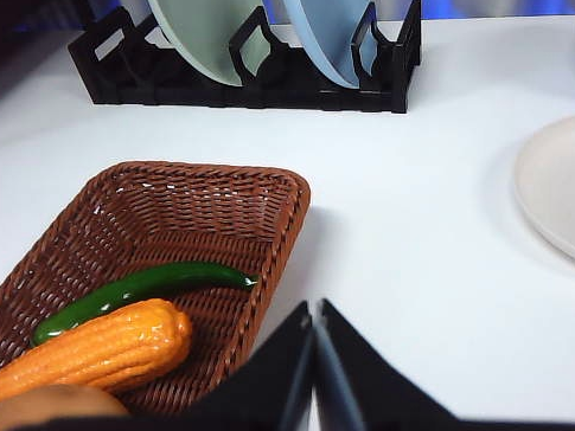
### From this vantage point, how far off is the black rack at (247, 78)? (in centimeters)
61.7 cm

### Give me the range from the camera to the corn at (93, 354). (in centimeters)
33.4 cm

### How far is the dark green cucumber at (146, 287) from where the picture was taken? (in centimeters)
39.2 cm

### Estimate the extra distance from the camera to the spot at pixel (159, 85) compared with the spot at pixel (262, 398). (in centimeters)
58.1 cm

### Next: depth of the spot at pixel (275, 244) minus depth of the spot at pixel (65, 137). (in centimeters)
-28.6 cm

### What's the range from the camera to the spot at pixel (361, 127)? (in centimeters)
57.0 cm

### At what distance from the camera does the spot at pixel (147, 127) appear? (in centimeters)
64.2 cm

